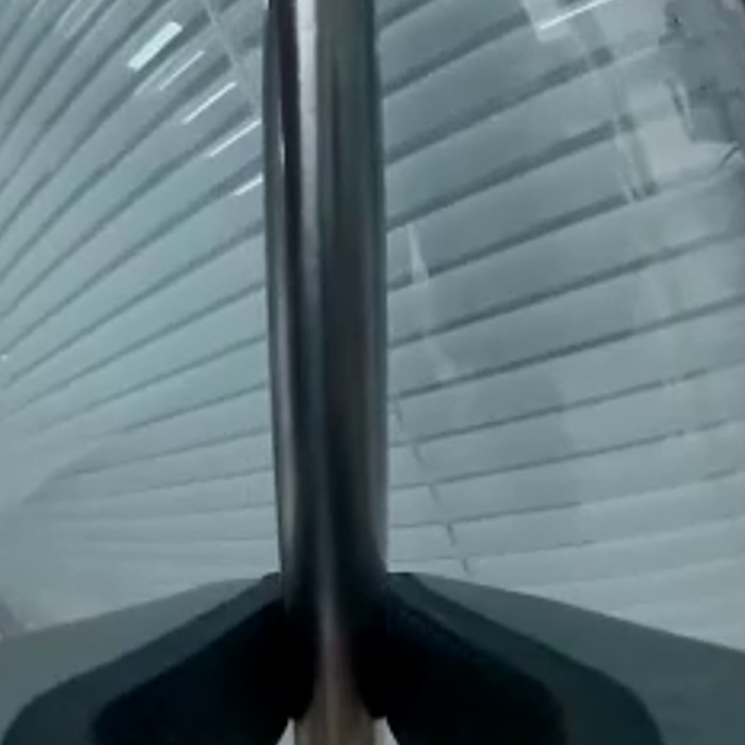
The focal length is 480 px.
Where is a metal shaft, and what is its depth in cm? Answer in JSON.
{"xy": [321, 110], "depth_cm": 8.3}
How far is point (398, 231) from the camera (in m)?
0.18
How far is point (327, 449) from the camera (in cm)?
8.7
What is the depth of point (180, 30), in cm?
18.8
